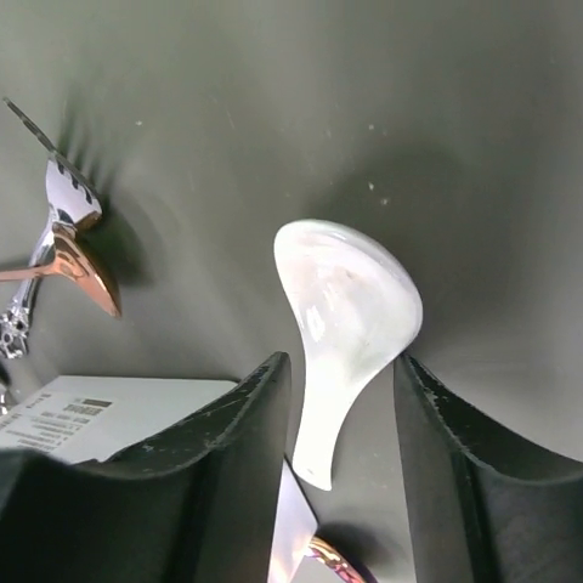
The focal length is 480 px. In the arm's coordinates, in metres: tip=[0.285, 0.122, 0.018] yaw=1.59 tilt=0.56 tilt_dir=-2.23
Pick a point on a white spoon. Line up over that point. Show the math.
White spoon: at (356, 304)
Going straight down, the gripper lands at: (344, 357)
Gap right in the picture ≈ 0.004 m
Gap up in the picture ≈ 0.021 m
Picture right, in the arm's axes = (cos(yaw), sin(yaw)) = (cos(1.59), sin(1.59)) = (-0.019, 1.000)
Picture up, in the arm's axes = (-sin(yaw), cos(yaw)) = (-1.000, -0.019)
Move = gap right · picture right + gap up · picture up = 0.004 · (-0.019, 1.000) + 0.021 · (-1.000, -0.019) = (-0.021, 0.004) m
Target = tip + move = (0.285, 0.122) + (-0.021, 0.004) = (0.264, 0.126) m
Distance to move = √((-0.021)² + 0.004²) = 0.021 m
Lined up to begin with (within 0.02 m)? 0.021 ≥ 0.02, so no
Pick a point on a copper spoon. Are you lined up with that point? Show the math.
Copper spoon: at (72, 261)
Going straight down, the gripper lands at: (344, 357)
Gap right in the picture ≈ -0.089 m
Gap up in the picture ≈ 0.023 m
Picture right, in the arm's axes = (cos(yaw), sin(yaw)) = (cos(1.59), sin(1.59)) = (-0.019, 1.000)
Picture up, in the arm's axes = (-sin(yaw), cos(yaw)) = (-1.000, -0.019)
Move = gap right · picture right + gap up · picture up = -0.089 · (-0.019, 1.000) + 0.023 · (-1.000, -0.019) = (-0.021, -0.089) m
Target = tip + move = (0.285, 0.122) + (-0.021, -0.089) = (0.264, 0.033) m
Distance to move = √((-0.021)² + (-0.089)²) = 0.091 m
Lined up (within 0.02 m)? 0.091 ≥ 0.02, so no
